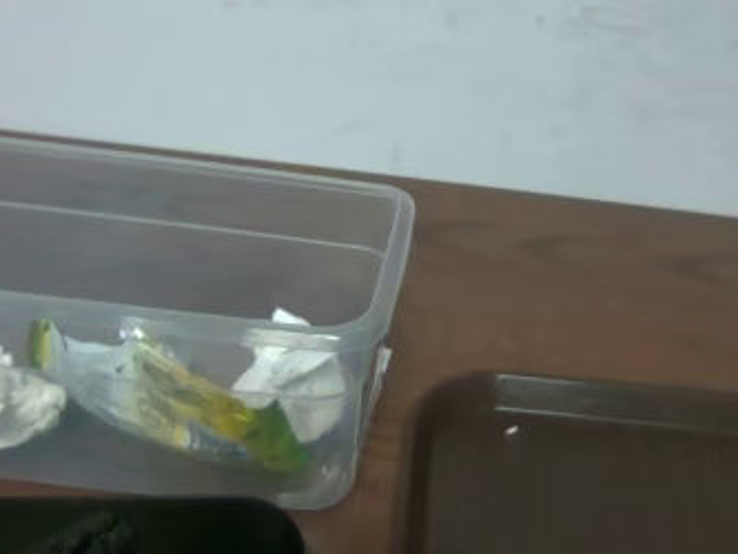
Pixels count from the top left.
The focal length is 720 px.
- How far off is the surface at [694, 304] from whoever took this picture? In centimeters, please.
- ~46.3 cm
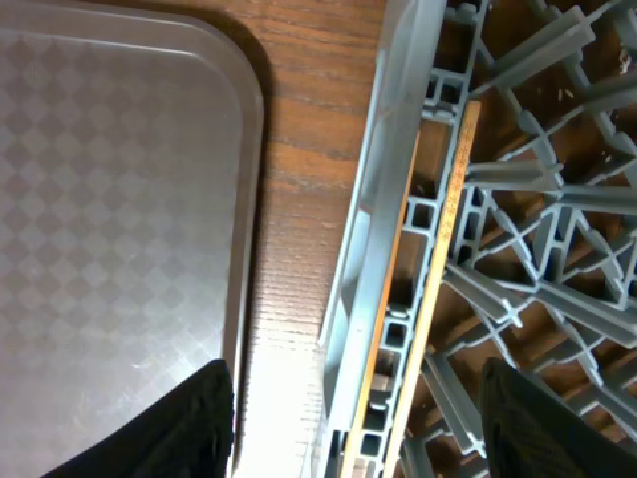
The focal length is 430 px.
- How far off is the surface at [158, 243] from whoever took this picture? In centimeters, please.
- ~24.9 cm
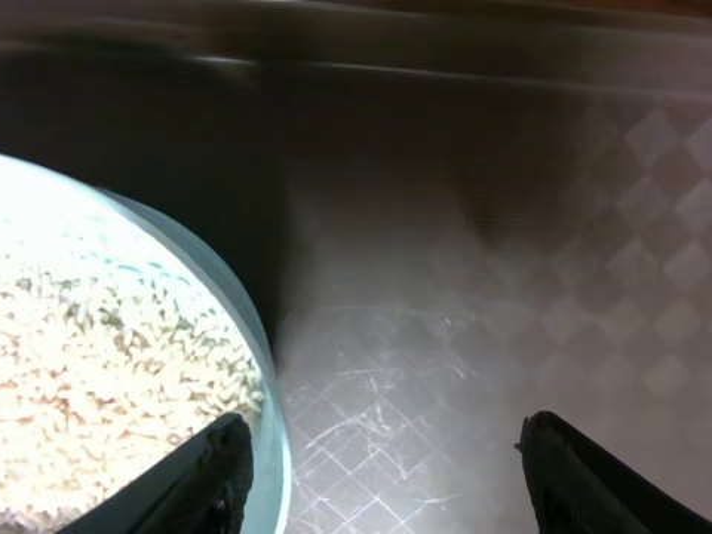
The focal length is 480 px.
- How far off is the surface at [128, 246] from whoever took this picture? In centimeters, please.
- ~13.1 cm
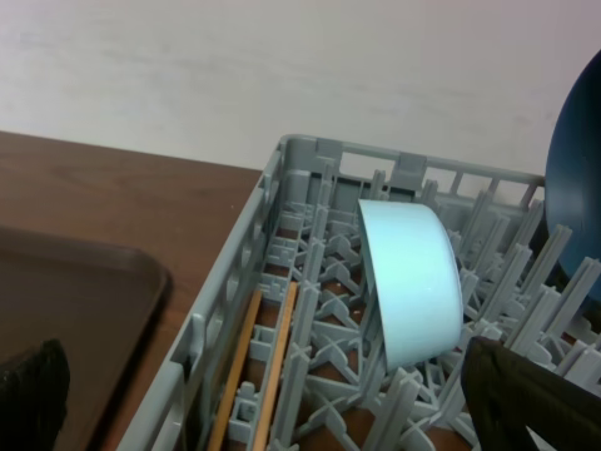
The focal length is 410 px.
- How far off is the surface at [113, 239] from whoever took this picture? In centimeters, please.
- ~40.3 cm
